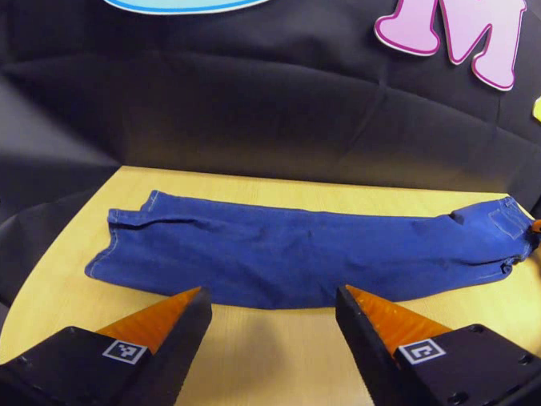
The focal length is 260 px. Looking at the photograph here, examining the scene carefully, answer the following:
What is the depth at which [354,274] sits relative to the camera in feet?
1.098

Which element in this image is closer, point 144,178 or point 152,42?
point 152,42

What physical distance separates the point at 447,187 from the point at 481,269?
0.304 metres

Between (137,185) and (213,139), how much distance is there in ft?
0.620

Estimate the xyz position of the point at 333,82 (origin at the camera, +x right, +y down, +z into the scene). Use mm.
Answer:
(94, -202, 332)

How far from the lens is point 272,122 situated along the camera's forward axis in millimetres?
406

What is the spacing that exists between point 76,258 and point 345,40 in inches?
20.37

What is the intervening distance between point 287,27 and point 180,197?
0.360m

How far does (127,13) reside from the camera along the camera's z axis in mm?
216

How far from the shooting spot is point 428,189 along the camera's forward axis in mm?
553

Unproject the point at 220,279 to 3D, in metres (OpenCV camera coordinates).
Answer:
(-0.063, 0.111, 0.308)

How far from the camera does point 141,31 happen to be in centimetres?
24.7

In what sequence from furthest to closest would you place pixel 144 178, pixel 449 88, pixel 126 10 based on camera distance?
pixel 144 178, pixel 449 88, pixel 126 10

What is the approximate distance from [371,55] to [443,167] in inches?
13.90

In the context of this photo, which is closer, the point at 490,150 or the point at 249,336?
the point at 249,336

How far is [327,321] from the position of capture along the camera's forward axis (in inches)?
10.56

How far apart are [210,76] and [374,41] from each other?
24.9 centimetres

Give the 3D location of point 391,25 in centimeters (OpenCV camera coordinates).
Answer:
(16.8, -27.1, 24.0)

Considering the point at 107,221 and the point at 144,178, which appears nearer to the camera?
the point at 107,221

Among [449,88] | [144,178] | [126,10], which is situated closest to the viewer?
[126,10]

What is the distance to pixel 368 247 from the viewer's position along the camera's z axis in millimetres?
386

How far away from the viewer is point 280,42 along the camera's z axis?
0.916ft

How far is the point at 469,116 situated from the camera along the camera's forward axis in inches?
14.14
